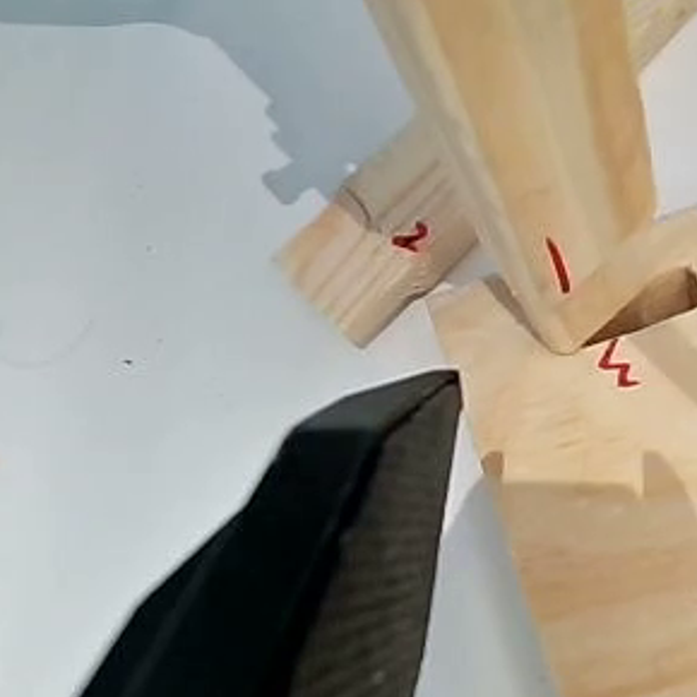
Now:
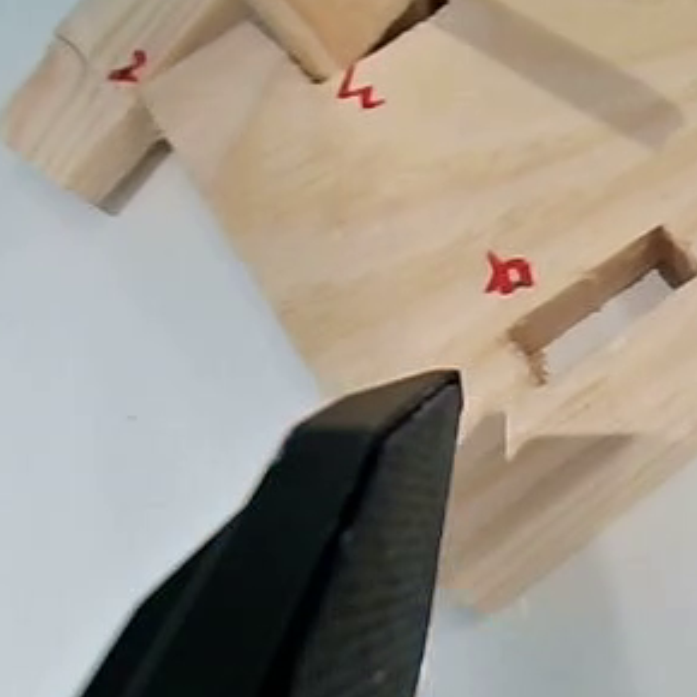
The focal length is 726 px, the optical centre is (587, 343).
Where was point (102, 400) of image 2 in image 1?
hidden
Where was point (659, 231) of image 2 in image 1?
out of view
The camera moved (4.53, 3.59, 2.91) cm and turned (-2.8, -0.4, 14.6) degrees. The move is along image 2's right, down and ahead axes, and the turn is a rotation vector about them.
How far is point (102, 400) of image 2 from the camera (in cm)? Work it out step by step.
In image 1: hidden, so can't triangulate
Depth ~ 16.3 cm
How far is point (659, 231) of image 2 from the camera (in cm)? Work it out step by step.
In image 1: out of view, so can't triangulate
Depth ~ 14.0 cm
